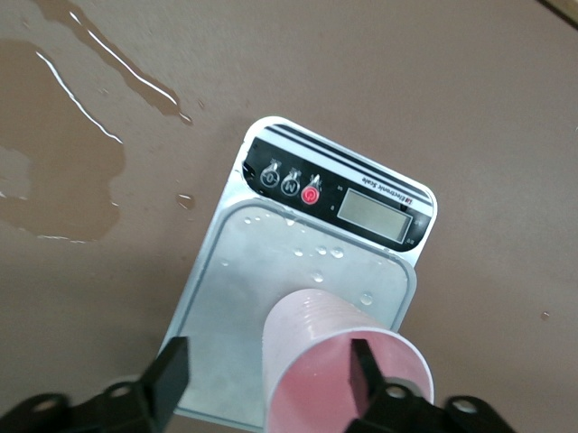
which way to nudge the arm for the cup, left or right
=> Right.
fingertips—the scale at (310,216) distance? Use mm.
=> 98 mm.
Find the left/right offset of the spill at (73,155) relative to the tips of the gripper. Use mm.
=> Left by 128 mm.
How far is the cup from me, looking through this camera? Use mm.
=> 168 mm.
remaining TCP advance to the spill at (73,155)? Use mm.
=> 64 mm.
